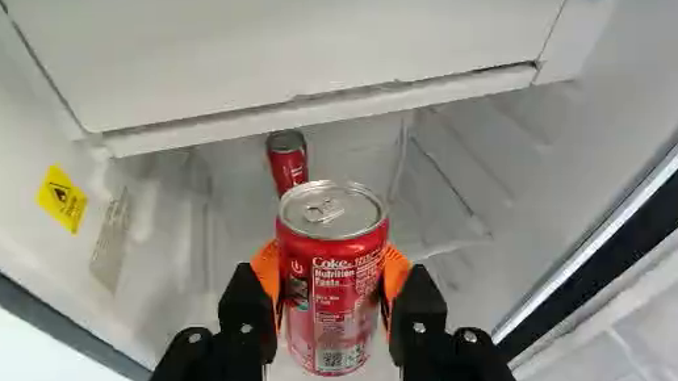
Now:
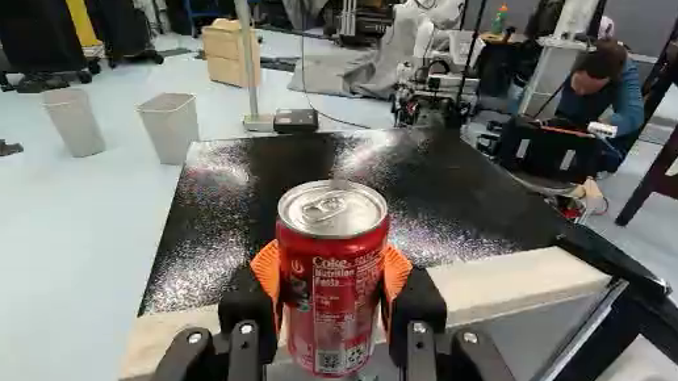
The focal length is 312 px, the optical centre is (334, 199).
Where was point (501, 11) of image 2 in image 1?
out of view
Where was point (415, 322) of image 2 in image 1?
on the gripper
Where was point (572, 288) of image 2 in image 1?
out of view
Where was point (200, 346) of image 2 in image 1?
on the gripper
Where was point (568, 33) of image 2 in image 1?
out of view
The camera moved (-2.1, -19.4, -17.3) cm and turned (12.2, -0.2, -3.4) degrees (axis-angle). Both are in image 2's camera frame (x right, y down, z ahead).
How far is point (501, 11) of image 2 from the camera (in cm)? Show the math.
Match in image 1: out of view, so can't triangulate
Depth ≈ 268.0 cm
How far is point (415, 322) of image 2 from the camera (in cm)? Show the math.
Match in image 1: it moves with the camera, so can't triangulate
Depth ≈ 13.0 cm
